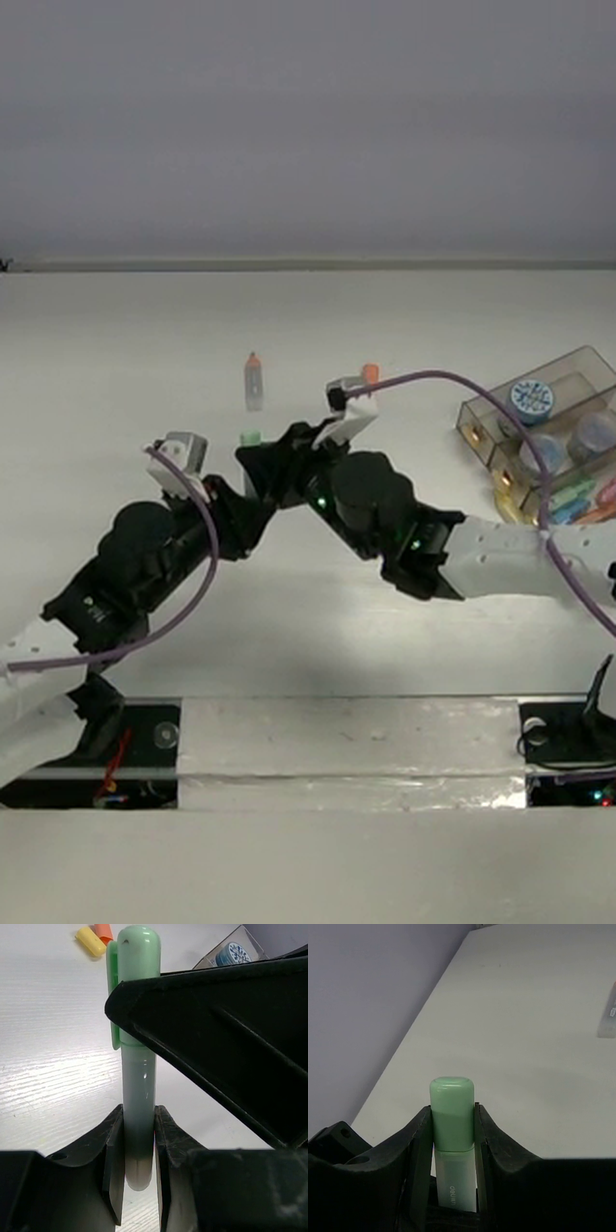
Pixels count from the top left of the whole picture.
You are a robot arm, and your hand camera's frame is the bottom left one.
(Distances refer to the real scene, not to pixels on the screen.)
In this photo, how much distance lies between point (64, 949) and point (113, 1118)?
0.987ft

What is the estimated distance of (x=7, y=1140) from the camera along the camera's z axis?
219 millimetres

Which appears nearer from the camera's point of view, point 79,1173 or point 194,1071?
point 79,1173

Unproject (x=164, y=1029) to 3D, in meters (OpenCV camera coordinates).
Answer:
(0.003, -0.016, 0.082)

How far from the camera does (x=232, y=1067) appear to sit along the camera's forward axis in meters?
0.082

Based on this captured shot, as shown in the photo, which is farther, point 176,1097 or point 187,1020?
point 176,1097

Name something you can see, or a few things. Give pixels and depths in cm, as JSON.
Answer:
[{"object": "pale green plastic pen", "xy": [136, 1071], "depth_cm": 9.7}]

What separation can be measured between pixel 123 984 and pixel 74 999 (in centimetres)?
25.6

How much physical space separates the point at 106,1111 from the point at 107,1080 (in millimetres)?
37

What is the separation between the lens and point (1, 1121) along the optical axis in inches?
8.71

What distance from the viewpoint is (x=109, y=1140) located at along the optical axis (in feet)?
0.293

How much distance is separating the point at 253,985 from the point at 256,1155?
0.198ft

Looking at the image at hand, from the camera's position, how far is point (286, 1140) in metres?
0.081

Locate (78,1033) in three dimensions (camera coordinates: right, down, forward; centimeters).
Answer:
(-8.9, -5.3, 29.6)

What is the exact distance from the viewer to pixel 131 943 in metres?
0.080

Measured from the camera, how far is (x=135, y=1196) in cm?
26.1

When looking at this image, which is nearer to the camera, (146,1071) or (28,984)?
(146,1071)

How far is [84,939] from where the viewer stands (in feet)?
1.112
